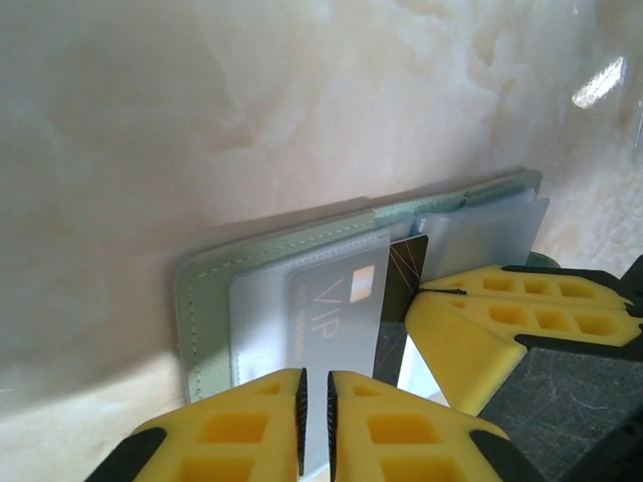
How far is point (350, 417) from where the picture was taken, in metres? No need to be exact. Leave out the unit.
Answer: 0.07
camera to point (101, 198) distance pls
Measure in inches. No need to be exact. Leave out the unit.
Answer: 3
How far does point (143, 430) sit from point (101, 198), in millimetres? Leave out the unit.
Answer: 41
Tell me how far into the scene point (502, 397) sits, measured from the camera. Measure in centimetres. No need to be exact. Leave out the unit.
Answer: 11
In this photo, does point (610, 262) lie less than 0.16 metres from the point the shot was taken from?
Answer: No.
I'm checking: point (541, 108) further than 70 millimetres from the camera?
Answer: Yes.
